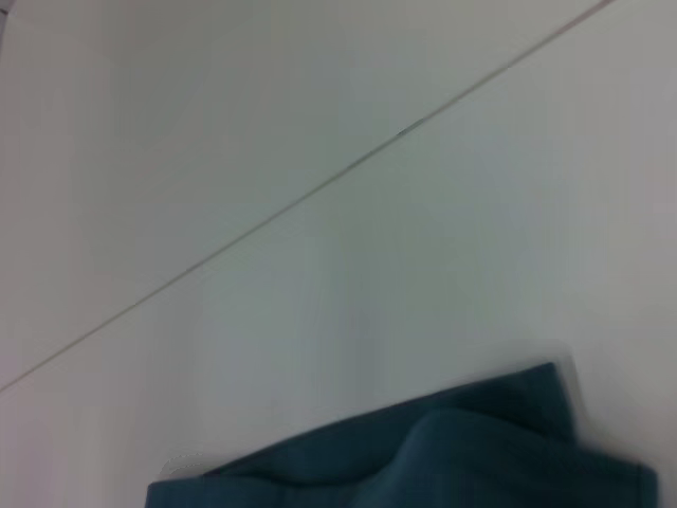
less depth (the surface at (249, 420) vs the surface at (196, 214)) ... The surface at (249, 420).
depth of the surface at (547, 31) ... 28.1 cm.
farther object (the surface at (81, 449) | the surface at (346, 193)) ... The surface at (81, 449).
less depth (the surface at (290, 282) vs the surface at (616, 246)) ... The surface at (616, 246).
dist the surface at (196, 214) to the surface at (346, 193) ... 14.0 cm.
